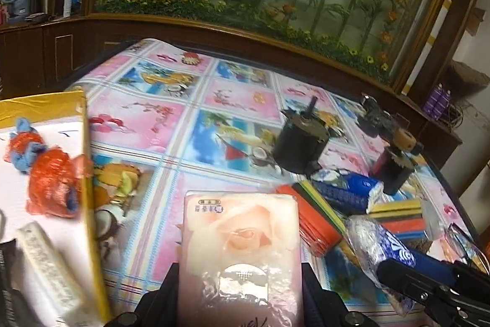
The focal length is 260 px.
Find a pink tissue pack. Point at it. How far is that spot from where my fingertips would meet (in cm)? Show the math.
Where the fingertips would meet: pixel (240, 268), depth ≈ 13.1 cm
Pink tissue pack: pixel (240, 269), depth ≈ 10.4 cm
Ahead = object depth − fingertip depth = 10.4 − 13.1 = -2.7 cm
Right of the fingertips ≈ 0.0 cm
Down from the fingertips ≈ -0.7 cm
Total distance = √(ahead² + right² + down²) = √((-2.7)² + 0.0² + (-0.7)²) = 2.8 cm
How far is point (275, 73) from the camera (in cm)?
60.9
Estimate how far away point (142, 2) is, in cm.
95.1
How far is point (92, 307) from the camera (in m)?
0.116
